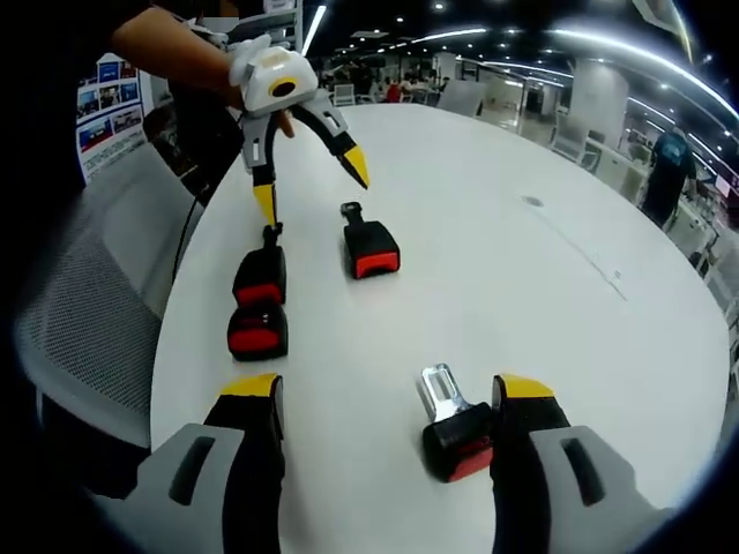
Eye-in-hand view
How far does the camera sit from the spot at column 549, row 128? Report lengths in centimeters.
Approx. 348.7 centimeters
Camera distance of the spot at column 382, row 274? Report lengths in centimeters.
Approx. 25.4 centimeters
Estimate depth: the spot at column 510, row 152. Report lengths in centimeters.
Approx. 62.9 centimeters
